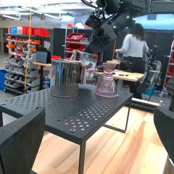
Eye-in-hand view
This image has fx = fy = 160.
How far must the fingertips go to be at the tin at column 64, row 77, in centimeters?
Roughly 29 cm.
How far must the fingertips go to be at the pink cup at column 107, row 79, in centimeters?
Roughly 34 cm.
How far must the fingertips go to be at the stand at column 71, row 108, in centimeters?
Roughly 23 cm.
